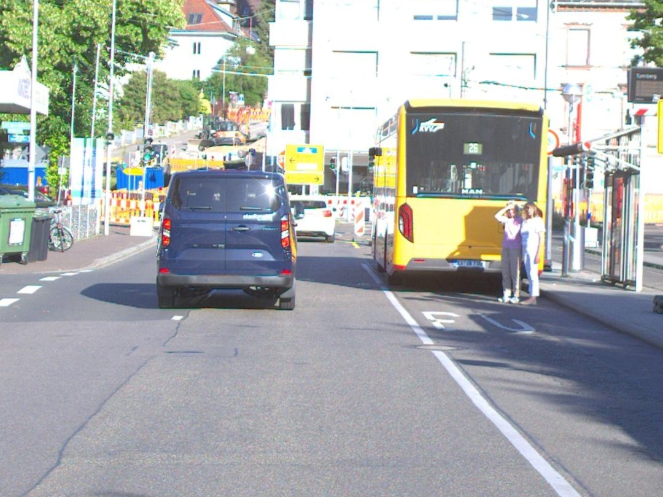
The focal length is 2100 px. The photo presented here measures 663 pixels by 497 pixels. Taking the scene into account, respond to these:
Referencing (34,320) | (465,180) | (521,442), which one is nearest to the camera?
(521,442)

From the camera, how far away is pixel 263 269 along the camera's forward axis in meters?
28.9

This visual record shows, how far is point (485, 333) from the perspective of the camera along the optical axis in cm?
2602

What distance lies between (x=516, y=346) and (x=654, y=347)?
1711mm

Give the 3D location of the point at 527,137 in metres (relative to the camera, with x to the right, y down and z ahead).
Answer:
(3.25, -1.83, 35.01)

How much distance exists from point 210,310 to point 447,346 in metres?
7.02

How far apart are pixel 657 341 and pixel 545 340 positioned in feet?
4.33

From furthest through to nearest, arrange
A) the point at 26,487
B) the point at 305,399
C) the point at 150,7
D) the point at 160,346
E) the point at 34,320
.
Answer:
the point at 150,7 > the point at 34,320 > the point at 160,346 > the point at 305,399 > the point at 26,487

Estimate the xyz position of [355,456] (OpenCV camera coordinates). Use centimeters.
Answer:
(15, 131, 1332)

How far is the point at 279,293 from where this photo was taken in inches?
1175

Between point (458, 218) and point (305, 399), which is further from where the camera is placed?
point (458, 218)

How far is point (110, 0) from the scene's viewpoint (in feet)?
251

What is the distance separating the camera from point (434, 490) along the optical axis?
1177cm

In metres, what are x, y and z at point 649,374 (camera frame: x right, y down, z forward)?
(3.10, 1.22, 20.55)

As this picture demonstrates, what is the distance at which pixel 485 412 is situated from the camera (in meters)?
16.4

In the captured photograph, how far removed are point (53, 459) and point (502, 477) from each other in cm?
278

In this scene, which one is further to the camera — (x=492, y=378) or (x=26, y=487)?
(x=492, y=378)

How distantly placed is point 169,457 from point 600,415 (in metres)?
4.54

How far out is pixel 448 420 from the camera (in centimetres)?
1562

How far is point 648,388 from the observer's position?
19446 millimetres

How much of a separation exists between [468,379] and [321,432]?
15.2 feet

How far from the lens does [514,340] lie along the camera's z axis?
24.9 m
